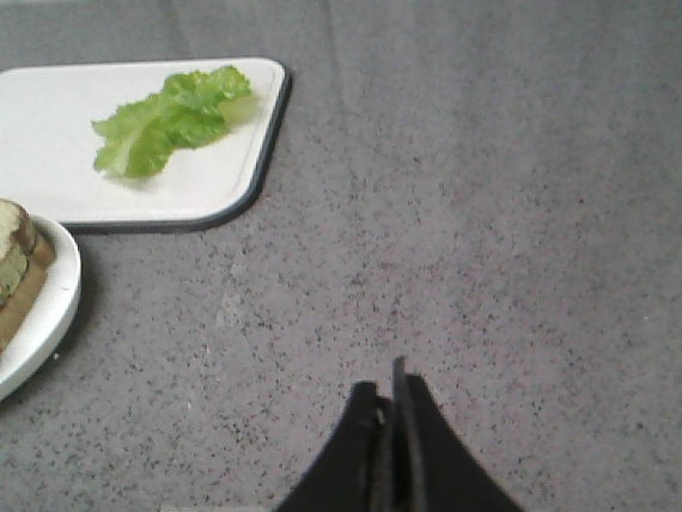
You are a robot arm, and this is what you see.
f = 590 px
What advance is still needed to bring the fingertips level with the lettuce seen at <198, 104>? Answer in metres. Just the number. 0.391
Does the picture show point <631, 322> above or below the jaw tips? above
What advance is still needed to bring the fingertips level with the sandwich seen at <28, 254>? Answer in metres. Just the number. 0.252
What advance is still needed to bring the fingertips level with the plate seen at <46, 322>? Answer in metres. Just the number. 0.221
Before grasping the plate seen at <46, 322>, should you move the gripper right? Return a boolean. false
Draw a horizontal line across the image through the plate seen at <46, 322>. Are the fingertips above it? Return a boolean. false
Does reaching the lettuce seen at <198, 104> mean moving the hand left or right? left
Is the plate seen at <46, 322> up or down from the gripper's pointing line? down
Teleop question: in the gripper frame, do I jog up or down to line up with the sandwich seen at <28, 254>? down
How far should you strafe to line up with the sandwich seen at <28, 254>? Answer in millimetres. 226 left
